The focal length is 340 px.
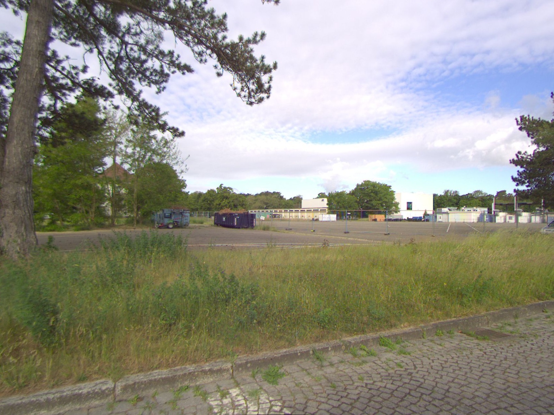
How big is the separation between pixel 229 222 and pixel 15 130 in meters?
29.4

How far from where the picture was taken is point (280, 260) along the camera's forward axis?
8350 millimetres

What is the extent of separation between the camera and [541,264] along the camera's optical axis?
7725mm

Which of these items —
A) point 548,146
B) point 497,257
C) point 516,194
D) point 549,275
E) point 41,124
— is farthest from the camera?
point 516,194

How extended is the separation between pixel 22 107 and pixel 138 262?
449cm

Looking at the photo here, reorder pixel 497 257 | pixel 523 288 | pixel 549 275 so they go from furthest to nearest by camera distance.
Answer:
pixel 497 257
pixel 549 275
pixel 523 288

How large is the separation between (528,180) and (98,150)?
121ft

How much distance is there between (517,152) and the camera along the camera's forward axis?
1151 inches

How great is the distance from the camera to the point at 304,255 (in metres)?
8.82

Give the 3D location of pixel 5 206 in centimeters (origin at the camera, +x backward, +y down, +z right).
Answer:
(-743, -2, -589)

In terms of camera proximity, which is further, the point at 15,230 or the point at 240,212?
the point at 240,212

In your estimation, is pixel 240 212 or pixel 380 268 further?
pixel 240 212

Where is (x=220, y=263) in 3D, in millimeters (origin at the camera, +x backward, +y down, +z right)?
(-7800, 1225, -1291)

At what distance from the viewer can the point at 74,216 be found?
77.9 feet

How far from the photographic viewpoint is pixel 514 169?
3132 cm

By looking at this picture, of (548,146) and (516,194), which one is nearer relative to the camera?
(548,146)

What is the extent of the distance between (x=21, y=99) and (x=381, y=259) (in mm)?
9365

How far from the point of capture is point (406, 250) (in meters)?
10.1

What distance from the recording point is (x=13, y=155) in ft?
25.2

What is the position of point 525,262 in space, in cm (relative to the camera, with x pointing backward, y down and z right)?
(-744, 116, 545)

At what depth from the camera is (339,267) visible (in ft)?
24.4

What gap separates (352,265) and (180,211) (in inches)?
1077

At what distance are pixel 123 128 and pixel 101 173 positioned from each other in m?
3.92
